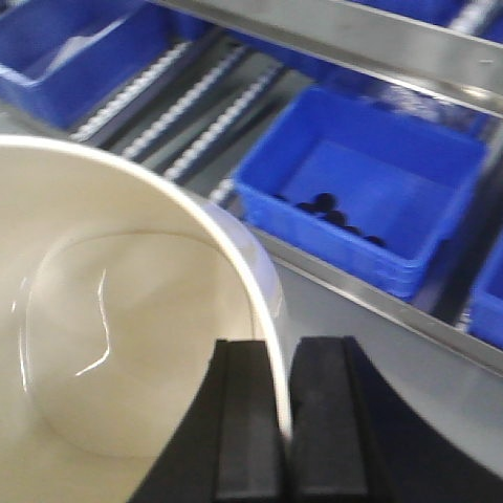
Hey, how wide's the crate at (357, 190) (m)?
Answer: 0.428 m
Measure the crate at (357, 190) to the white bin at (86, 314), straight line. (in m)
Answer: 1.017 m
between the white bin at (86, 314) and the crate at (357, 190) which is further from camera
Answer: The crate
